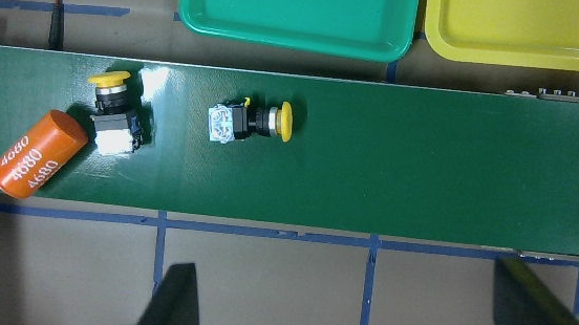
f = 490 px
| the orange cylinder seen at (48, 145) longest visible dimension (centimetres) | 9.5 |
